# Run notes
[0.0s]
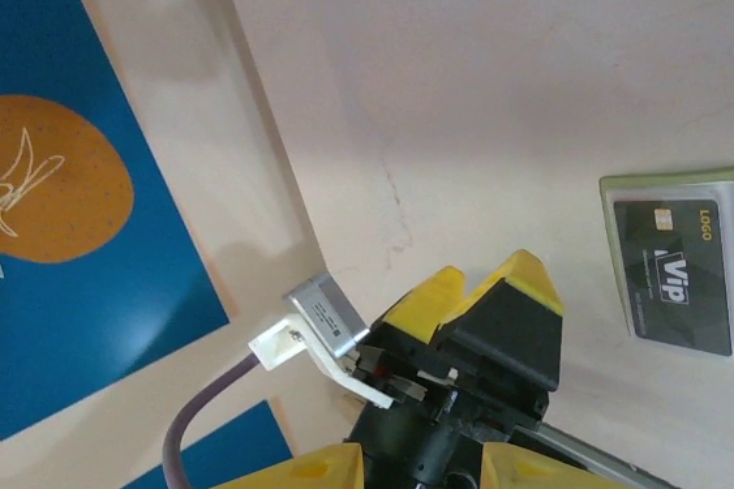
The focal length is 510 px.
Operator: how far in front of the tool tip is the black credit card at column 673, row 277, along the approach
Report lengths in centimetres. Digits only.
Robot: 17.3
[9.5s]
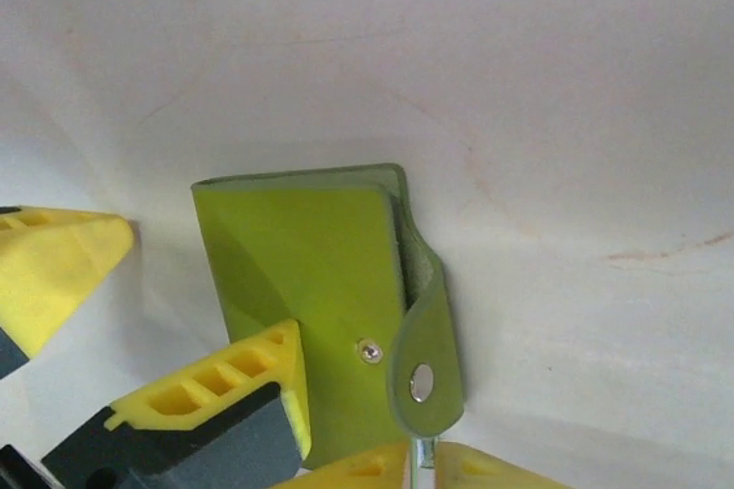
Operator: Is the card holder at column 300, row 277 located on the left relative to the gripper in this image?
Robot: yep
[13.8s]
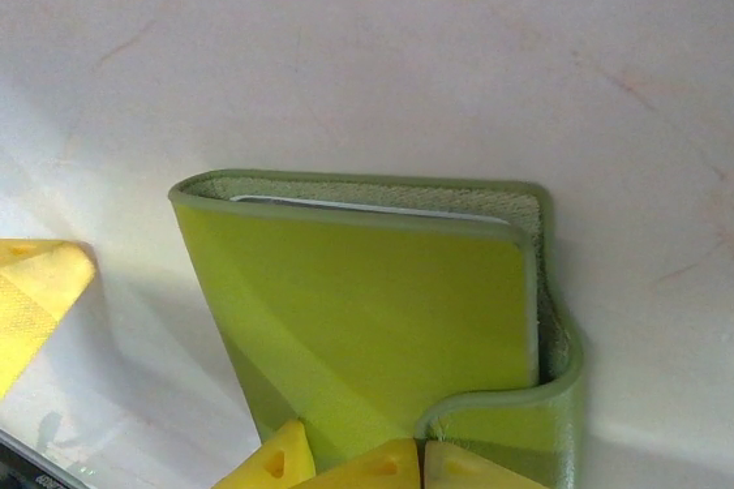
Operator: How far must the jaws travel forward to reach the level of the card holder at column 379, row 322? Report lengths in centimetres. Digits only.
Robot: 1.0
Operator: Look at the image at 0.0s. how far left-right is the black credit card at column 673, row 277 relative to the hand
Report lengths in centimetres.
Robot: right by 13.3
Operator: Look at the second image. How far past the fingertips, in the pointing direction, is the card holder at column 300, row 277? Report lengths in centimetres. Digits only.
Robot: 7.5
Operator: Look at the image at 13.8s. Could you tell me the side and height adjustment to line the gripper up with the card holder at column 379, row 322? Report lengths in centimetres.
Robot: left by 0.8 / up by 2.5
